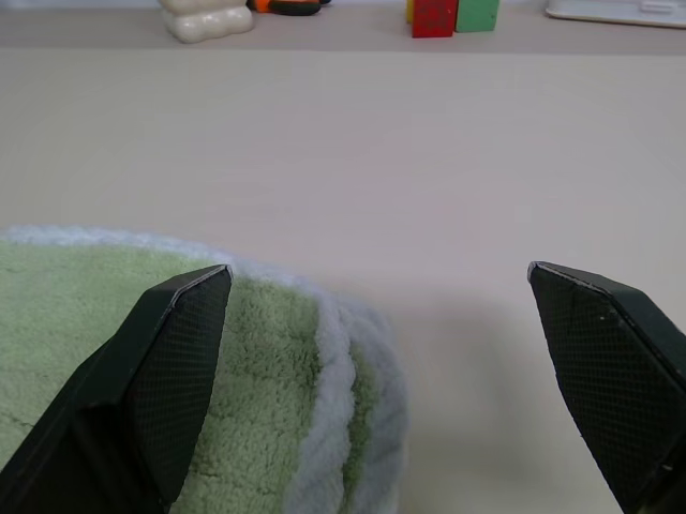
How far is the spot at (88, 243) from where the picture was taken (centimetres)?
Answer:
The spot at (88, 243) sits about 12.5 centimetres away.
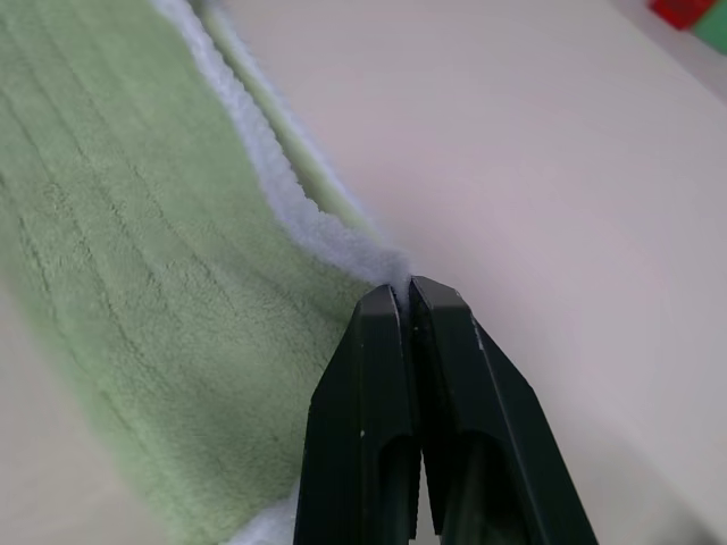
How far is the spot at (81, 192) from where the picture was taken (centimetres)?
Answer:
The spot at (81, 192) sits about 12.1 centimetres away.
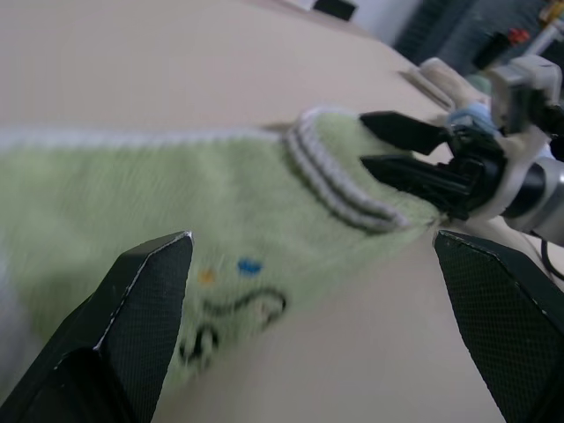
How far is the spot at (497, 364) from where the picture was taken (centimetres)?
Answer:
The spot at (497, 364) sits about 7.2 centimetres away.
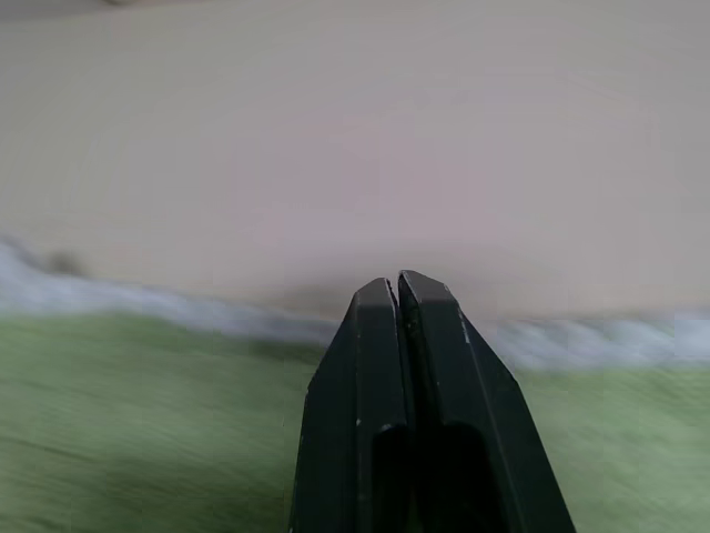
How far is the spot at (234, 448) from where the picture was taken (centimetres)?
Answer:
The spot at (234, 448) sits about 8.8 centimetres away.
